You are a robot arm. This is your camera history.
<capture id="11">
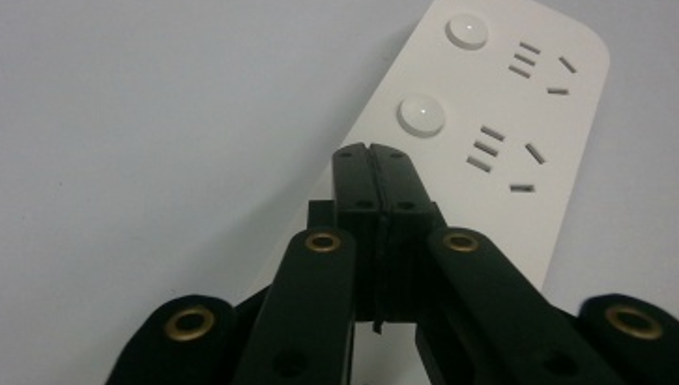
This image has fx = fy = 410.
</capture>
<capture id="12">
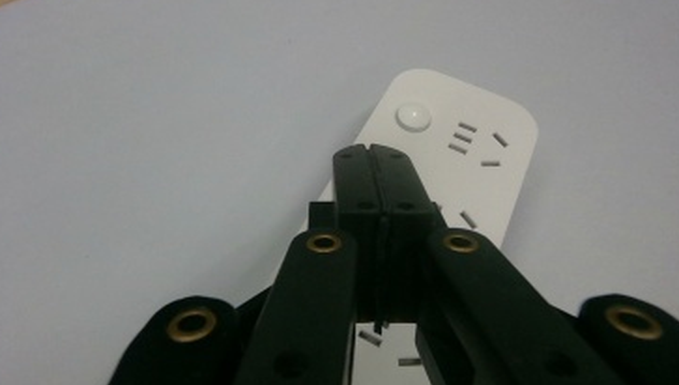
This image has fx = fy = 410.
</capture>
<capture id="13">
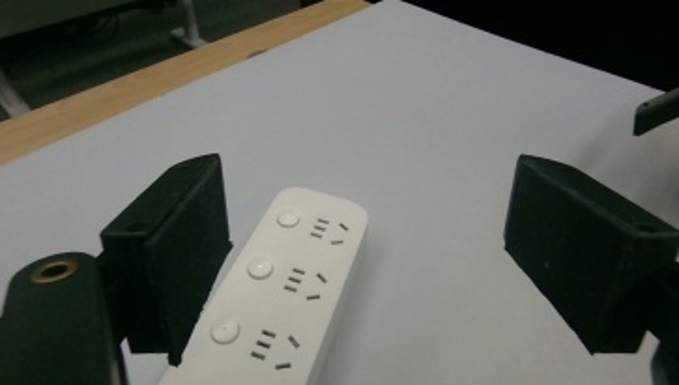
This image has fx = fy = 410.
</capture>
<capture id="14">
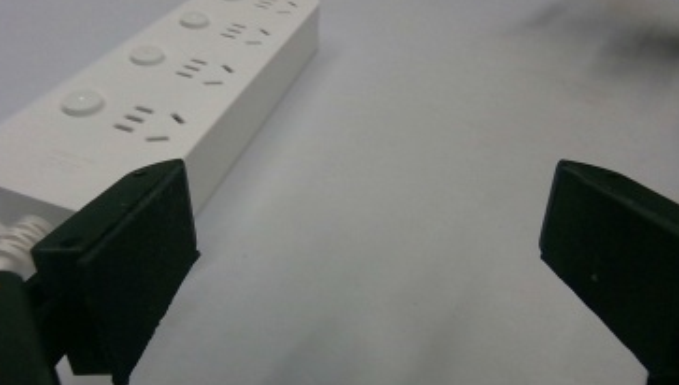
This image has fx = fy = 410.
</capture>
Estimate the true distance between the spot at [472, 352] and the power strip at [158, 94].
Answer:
I get 15.3 centimeters.
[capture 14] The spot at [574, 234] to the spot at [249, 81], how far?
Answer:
About 14.3 centimeters.
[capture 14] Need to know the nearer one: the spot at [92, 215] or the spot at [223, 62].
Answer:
The spot at [92, 215], I think.
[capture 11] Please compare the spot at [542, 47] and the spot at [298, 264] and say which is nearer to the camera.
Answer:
Pretty sure it's the spot at [298, 264].
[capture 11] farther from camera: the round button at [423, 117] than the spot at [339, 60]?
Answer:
Nope.
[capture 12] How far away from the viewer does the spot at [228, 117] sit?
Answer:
It's roughly 20.9 centimeters from the lens.
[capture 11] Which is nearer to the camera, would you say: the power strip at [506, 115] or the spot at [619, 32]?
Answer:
The power strip at [506, 115], I think.
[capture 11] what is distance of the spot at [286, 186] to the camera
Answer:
The spot at [286, 186] sits about 14.4 centimeters away.
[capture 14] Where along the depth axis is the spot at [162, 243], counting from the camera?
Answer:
Estimated at 8.1 centimeters.
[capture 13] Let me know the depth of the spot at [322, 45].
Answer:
Roughly 52.5 centimeters.
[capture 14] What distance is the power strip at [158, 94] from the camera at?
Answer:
The power strip at [158, 94] sits about 16.4 centimeters away.
